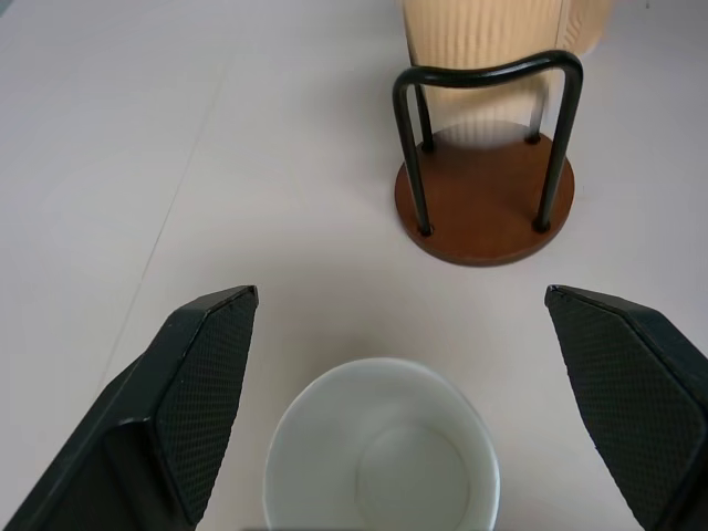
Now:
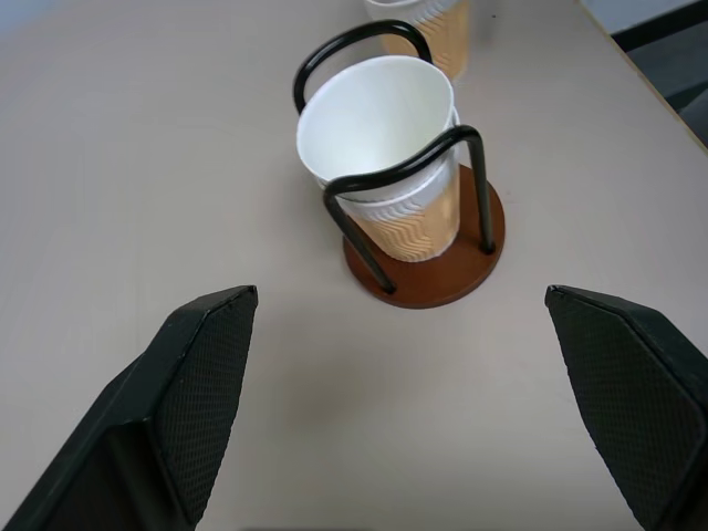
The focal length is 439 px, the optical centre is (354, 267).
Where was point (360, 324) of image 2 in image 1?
[383, 255]
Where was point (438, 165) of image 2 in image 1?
[525, 93]
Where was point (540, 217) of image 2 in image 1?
[610, 215]
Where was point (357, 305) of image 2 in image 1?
[388, 237]
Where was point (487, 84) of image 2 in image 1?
[609, 66]
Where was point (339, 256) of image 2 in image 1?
[388, 185]
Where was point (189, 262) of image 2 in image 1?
[244, 146]
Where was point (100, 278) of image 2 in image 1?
[158, 134]
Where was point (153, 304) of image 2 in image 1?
[196, 173]
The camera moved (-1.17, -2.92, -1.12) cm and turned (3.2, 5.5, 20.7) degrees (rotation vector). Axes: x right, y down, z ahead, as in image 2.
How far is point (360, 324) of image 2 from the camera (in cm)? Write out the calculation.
In image 1: (383, 255)
Lens distortion: small
With the camera's turn undone = (383, 255) rotated by (-3.2, -5.5, -20.7) degrees = (340, 277)
Shift in y = 277 - 324 = -47 px
Pixels from centre = 277 - 267 = 10 px
Depth = (focal length × move down - pixels from centre × move ahead) / shift = (439 × (-2.92) - 10 × (-1.12)) / (-47) = (-1281.88 - (-11.2)) / (-47) = -1270.68 / (-47) = 27.0 cm
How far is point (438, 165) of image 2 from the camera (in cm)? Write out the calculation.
In image 1: (525, 93)
Lens distortion: small
With the camera's turn undone = (525, 93) rotated by (-3.2, -5.5, -20.7) degrees = (412, 85)
Shift in y = 85 - 165 = -80 px
Pixels from centre = 85 - 267 = -182 px
Depth = (focal length × move down - pixels from centre × move ahead) / shift = (439 × (-2.92) - (-182) × (-1.12)) / (-80) = (-1281.88 - 203.84) / (-80) = -1485.72 / (-80) = 18.6 cm
